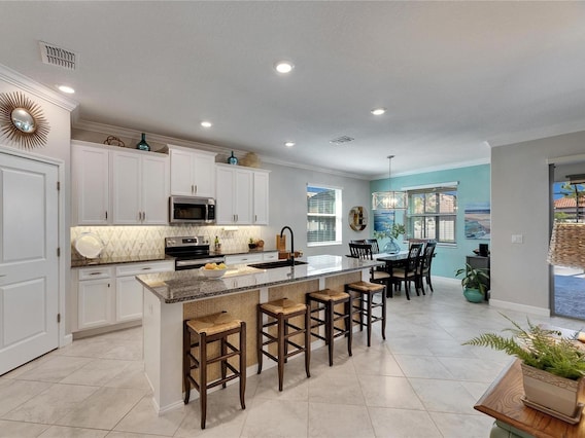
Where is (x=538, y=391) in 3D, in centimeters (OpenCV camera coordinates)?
(95, 67, 115)

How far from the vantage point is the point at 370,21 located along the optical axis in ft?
6.29

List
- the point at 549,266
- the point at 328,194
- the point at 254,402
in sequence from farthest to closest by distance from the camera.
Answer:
the point at 328,194 > the point at 549,266 > the point at 254,402

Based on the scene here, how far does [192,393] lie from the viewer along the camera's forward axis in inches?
87.7

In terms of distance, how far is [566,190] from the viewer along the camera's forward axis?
4.30 meters

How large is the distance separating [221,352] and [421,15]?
2.85m

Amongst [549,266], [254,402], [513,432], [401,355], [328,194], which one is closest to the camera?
[513,432]

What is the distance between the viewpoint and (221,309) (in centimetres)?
243

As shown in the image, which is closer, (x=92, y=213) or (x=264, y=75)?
(x=264, y=75)

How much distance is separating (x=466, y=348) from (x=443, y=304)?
1.79 meters

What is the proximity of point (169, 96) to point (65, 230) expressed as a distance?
1946mm

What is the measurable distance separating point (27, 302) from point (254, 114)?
315 cm

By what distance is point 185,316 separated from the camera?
2203 mm

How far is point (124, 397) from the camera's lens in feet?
7.30

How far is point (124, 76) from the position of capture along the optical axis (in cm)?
256

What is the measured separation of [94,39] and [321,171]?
17.4 feet

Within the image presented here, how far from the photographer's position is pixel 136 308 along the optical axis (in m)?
3.66

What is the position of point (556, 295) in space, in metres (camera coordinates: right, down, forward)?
(5.19, 1.51, 5.81)

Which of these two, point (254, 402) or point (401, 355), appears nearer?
point (254, 402)

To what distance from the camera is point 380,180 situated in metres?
7.98

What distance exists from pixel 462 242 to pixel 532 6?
5436 millimetres

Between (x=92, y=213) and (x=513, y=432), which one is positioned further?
(x=92, y=213)

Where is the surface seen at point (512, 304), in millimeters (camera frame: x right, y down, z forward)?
(3482, 1369, 4656)
